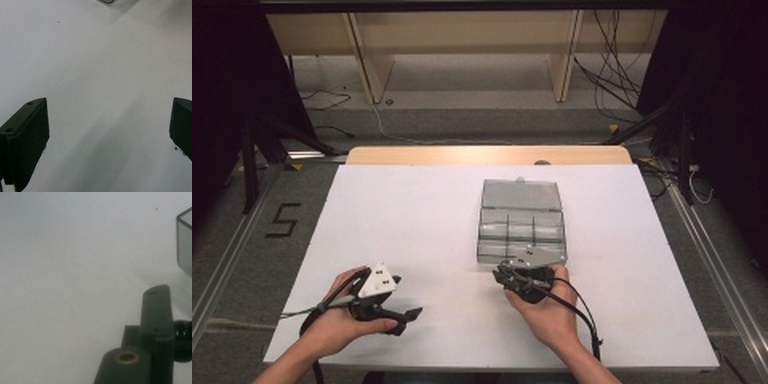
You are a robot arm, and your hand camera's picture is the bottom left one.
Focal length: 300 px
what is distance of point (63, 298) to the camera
about 0.183 metres
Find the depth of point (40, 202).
about 0.246 metres
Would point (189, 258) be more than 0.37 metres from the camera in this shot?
no
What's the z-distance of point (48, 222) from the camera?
about 0.229 metres
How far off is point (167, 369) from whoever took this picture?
about 0.072 metres
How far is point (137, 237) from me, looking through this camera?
about 0.202 metres
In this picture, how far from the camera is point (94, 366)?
about 0.153 metres
